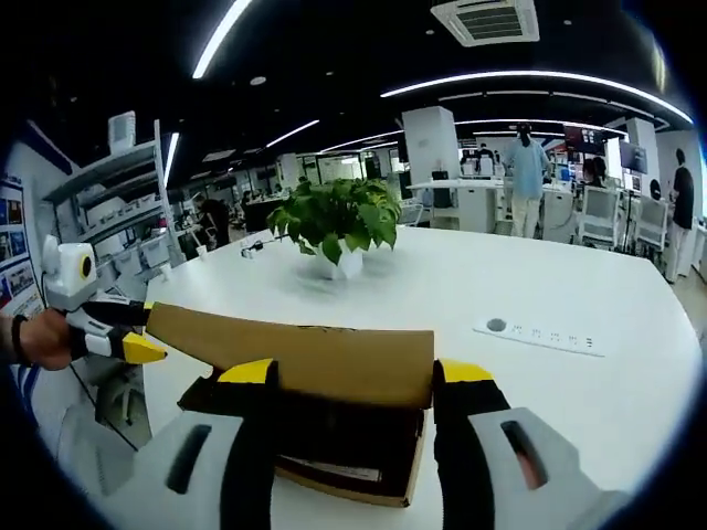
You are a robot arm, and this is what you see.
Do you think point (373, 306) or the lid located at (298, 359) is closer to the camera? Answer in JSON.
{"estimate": "lid located at (298, 359)"}
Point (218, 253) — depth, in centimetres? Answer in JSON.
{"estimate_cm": 133.9}
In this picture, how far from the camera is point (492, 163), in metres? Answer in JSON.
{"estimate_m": 4.046}
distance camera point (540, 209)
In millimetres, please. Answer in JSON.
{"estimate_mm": 1994}
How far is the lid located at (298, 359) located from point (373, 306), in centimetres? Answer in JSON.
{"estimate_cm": 42.1}
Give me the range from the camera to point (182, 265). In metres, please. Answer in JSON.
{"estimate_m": 1.239}
